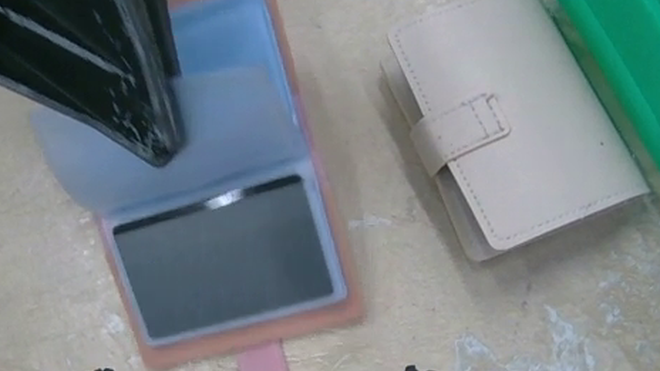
The span of the beige snap wallet at pixel <527, 161> from edge to edge is 7.4 cm.
The range from the camera to the beige snap wallet at pixel <527, 161> is 24.3 cm.
